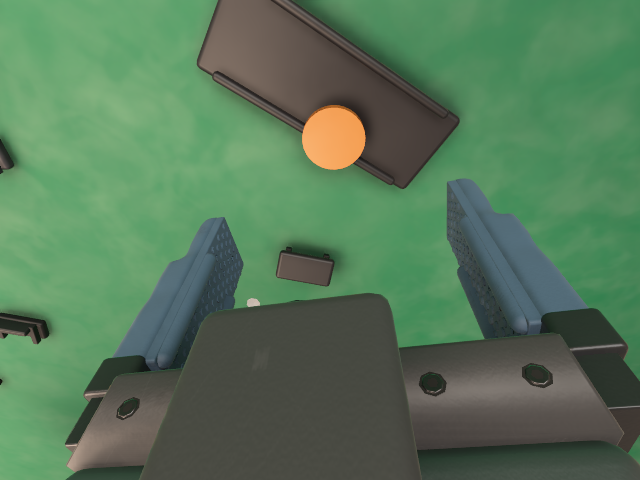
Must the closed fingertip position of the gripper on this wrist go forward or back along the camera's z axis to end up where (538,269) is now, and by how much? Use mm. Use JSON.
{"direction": "back", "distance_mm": 64}

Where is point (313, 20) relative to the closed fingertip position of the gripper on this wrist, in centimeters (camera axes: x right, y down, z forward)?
(-1.1, -11.3, 3.5)

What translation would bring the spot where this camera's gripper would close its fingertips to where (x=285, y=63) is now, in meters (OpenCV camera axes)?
(-0.028, -0.098, 0.052)

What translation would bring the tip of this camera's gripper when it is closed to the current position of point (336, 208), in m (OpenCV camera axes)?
(0.006, -0.018, 0.117)

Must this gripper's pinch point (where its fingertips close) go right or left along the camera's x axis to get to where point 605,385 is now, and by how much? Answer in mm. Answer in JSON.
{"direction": "right", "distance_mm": 47}

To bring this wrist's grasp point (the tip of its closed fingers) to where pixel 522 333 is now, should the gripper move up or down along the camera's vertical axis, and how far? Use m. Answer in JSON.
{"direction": "down", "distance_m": 0.029}

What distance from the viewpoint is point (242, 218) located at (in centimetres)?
28.3

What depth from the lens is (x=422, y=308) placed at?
0.334 m

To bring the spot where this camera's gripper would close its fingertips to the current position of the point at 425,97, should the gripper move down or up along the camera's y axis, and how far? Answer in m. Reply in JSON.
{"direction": "up", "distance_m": 0.080}

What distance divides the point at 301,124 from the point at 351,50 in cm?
5.2

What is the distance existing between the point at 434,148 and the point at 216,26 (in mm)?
152

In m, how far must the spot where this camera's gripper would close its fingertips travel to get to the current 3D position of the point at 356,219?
0.124

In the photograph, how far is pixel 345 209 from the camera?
0.275 m

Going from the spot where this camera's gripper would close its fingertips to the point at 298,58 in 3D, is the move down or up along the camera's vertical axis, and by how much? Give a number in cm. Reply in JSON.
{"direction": "up", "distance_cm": 10.0}

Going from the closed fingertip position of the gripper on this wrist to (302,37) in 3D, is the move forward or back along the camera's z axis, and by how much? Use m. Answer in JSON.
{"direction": "forward", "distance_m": 0.044}

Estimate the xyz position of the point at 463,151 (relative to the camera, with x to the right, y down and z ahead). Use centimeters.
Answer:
(9.9, -6.1, 24.5)

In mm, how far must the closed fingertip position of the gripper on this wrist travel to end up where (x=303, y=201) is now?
118

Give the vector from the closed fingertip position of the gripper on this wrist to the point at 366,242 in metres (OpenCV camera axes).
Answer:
(0.031, 0.008, 0.134)

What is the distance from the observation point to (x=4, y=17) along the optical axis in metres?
0.208
